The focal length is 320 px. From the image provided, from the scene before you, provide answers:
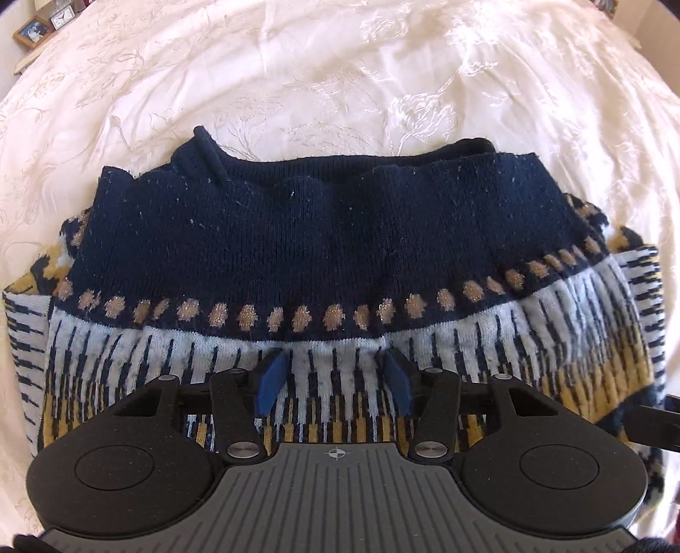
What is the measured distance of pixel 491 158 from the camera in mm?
158

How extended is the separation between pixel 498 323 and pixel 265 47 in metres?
0.291

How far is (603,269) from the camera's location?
0.147 metres

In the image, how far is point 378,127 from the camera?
18.7cm

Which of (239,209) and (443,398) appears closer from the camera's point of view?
(443,398)

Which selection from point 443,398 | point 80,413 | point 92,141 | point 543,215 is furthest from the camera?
point 92,141

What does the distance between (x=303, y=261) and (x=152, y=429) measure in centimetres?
10.1

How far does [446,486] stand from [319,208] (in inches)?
5.33

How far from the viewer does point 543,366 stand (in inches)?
5.13

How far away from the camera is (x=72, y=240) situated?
0.136m

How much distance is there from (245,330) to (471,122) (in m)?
0.203

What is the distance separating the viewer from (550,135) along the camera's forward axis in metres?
0.190

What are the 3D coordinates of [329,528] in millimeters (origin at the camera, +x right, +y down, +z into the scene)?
(-1, 40, 40)

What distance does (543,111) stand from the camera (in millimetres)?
197

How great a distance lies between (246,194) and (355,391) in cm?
11.3

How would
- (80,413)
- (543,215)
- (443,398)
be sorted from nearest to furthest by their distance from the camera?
1. (443,398)
2. (80,413)
3. (543,215)

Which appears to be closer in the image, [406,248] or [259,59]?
[406,248]

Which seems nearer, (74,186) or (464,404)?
(464,404)

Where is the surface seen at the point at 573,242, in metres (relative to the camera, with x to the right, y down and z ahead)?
(0.151, -0.027, 0.157)

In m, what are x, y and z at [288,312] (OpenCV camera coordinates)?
(-0.021, 0.012, 0.138)

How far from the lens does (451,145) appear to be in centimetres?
18.0

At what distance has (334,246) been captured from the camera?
5.87 inches

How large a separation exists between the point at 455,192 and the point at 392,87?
11.2cm
